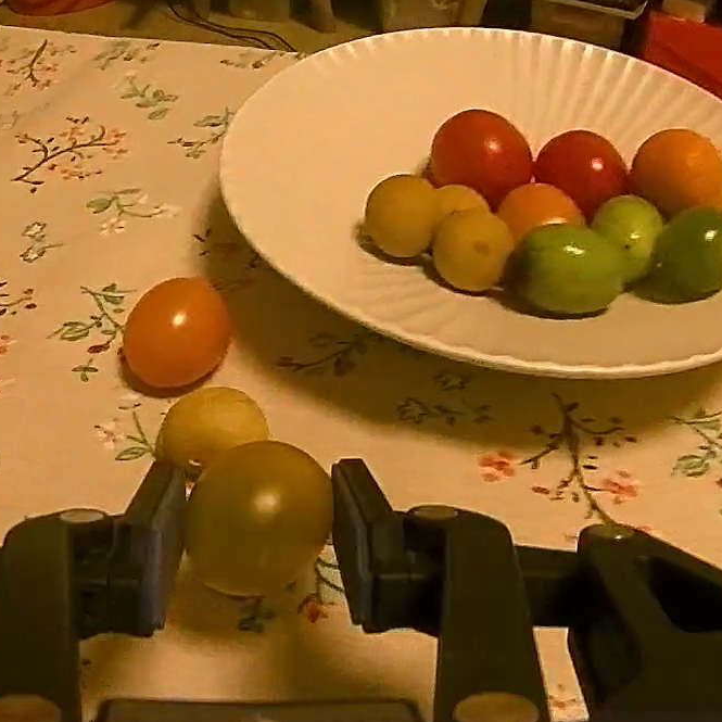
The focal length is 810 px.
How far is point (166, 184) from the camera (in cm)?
32.3
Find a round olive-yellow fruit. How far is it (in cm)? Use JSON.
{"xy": [260, 515], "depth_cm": 13.7}
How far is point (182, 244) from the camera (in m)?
0.29
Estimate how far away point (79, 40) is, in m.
0.44
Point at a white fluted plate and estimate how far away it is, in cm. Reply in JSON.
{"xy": [298, 121], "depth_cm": 29.6}
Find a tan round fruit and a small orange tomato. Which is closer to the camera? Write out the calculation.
Tan round fruit: pixel (213, 420), depth ≈ 20.6 cm
Small orange tomato: pixel (175, 331), depth ≈ 23.2 cm
Depths: 20.6 < 23.2
Closer to the camera: tan round fruit
